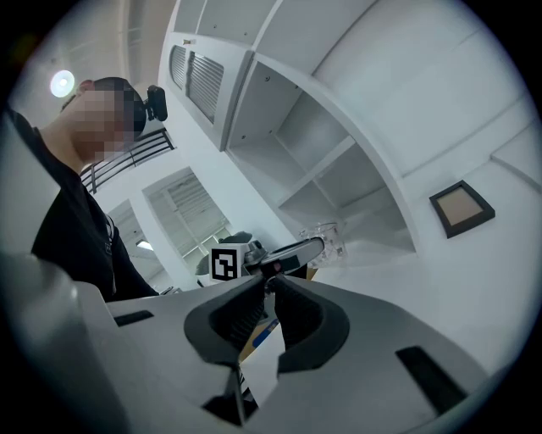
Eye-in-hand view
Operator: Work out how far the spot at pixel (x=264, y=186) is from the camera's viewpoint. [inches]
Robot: 14.8 inches
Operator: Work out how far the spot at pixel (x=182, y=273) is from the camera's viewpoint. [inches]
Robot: 48.3 inches
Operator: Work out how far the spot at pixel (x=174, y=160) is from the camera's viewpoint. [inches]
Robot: 63.1 inches
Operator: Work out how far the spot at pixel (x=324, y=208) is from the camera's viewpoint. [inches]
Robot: 18.2 inches
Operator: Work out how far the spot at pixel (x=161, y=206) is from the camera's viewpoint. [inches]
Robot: 78.3 inches
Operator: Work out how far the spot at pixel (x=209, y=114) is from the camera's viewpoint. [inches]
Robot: 12.8 inches
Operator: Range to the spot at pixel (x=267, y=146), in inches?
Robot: 17.3 inches
